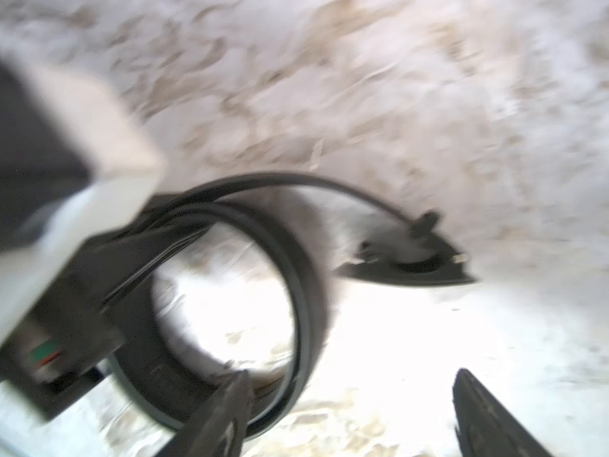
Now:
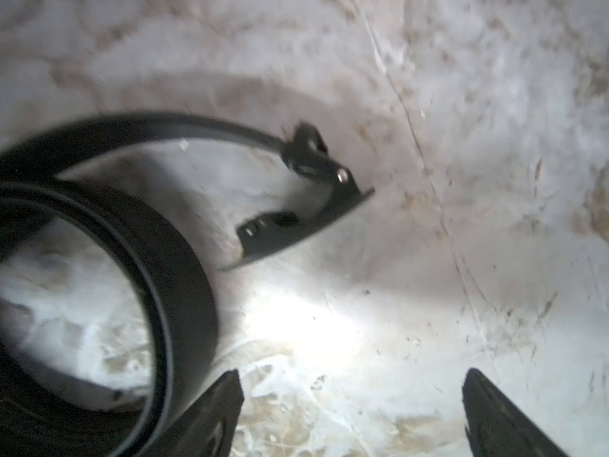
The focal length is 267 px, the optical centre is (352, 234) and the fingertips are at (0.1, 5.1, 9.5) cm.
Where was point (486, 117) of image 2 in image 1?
[589, 166]
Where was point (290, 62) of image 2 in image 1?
[411, 107]
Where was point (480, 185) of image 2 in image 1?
[576, 226]
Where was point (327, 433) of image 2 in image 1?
[402, 432]
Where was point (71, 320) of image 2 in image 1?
[203, 297]
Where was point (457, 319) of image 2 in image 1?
[538, 347]
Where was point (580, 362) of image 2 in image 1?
out of view
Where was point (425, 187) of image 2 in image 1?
[521, 223]
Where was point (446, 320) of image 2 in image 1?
[528, 346]
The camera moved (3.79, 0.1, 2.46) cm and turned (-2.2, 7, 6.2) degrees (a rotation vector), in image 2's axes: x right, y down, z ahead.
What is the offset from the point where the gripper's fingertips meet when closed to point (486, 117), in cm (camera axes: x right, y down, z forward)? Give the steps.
Match in image 1: (589, 166)
Lens distortion: small
Corrected for the turn = (589, 166) rotated by (2.2, -7, -6.2) degrees = (530, 140)
Shift in x = 530 − 486 = 44 px
Pixels from centre = 530 − 352 = 178 px
Depth = (focal length × move right − pixels from centre × move ahead) / shift = (267 × 3.79 − 178 × 2.46) / 44 = (1011.93 − 437.88) / 44 = 574.05 / 44 = 13.0 cm
Right of the camera ≈ 6.6 cm
Down from the camera ≈ -5.3 cm
Offset = (right, down, depth) − fingertips = (6.6, -5.3, 13.0) − (0.1, 5.1, 9.5) = (6.5, -10.4, 3.5) cm
Between the fingers? no
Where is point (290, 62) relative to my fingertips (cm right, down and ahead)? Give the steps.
Match in image 1: (411, 107)
Lens distortion: small
Corrected for the turn = (411, 107) rotated by (2.2, -7, -6.2) degrees = (364, 92)
Shift in x = 364 − 290 = 74 px
Pixels from centre = 364 − 352 = 12 px
Depth = (focal length × move right − pixels from centre × move ahead) / shift = (267 × 3.79 − 12 × 2.46) / 74 = (1011.93 − 29.52) / 74 = 982.41 / 74 = 13.3 cm
Right of the camera ≈ -3.1 cm
Down from the camera ≈ -8.0 cm
Offset = (right, down, depth) − fingertips = (-3.1, -8.0, 13.3) − (0.1, 5.1, 9.5) = (-3.2, -13.1, 3.8) cm
Between the fingers? no
